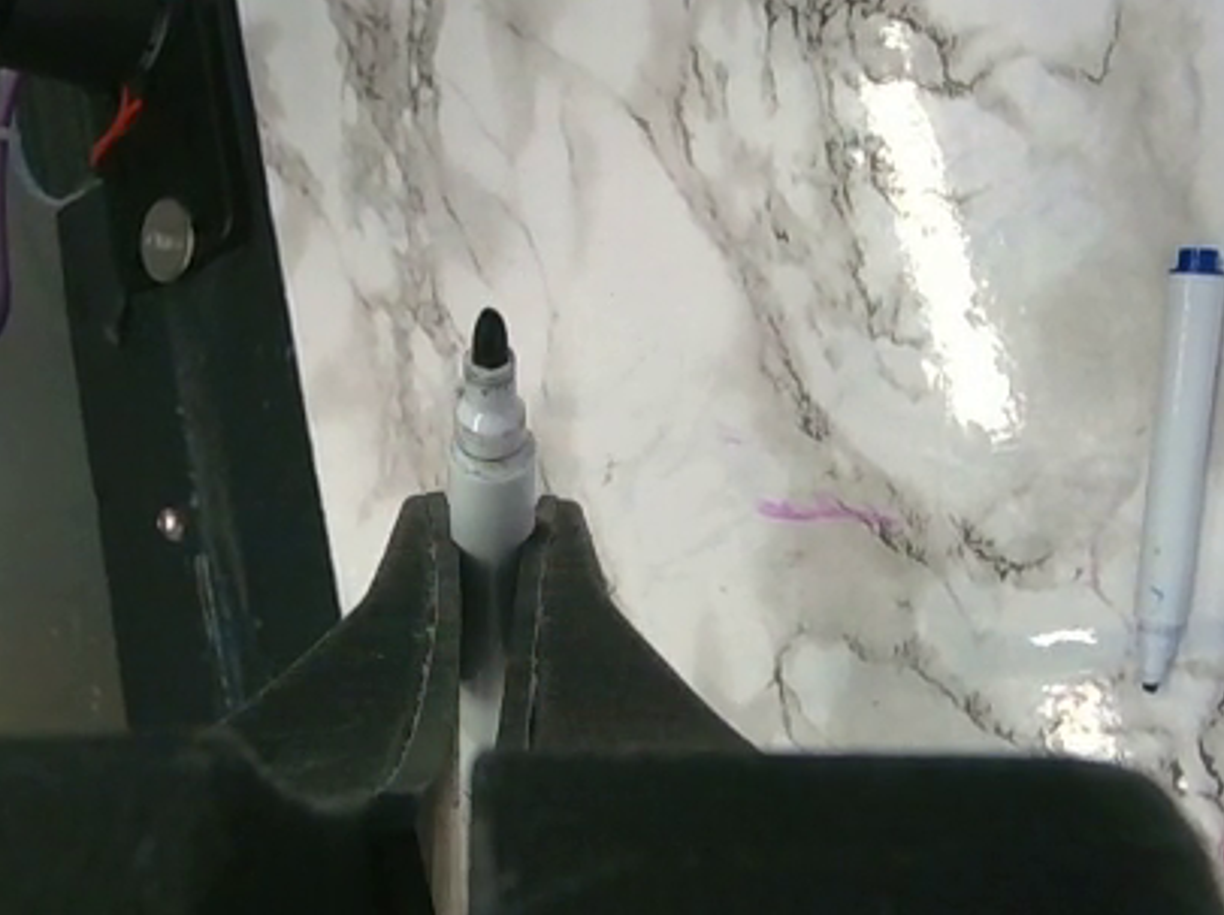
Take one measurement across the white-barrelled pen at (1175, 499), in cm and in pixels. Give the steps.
Actual size ≈ 8.4 cm
Edge pixels: (1155, 687), (1202, 249)
Size in pixels = √((1202 - 1155)² + (687 - 249)²) = 441 px
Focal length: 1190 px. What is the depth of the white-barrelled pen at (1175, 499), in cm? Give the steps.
Depth = focal length · actual size / size in pixels = 1190 · 8.4 / 441 = 22.7 cm
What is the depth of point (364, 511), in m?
0.37
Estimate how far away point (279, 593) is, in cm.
39.0
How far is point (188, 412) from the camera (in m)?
0.42
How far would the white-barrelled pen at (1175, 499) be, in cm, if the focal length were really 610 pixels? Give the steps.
Depth = focal length · actual size / size in pixels = 610 · 8.4 / 441 = 11.6 cm
